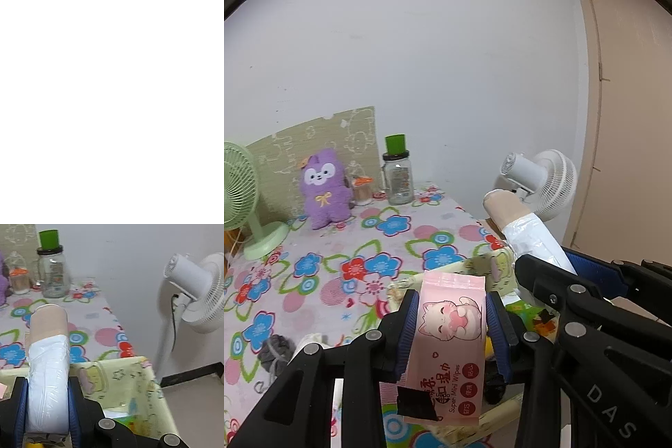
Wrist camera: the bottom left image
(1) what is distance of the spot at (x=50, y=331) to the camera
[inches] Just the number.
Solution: 5.1
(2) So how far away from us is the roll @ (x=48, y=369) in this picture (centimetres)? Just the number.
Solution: 11.2
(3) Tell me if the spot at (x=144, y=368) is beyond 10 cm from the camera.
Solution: Yes
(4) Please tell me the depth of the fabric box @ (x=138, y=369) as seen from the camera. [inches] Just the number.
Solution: 9.7
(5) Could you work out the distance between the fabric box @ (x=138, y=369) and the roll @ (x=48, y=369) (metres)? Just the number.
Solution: 0.151
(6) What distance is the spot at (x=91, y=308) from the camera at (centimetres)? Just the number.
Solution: 53.4
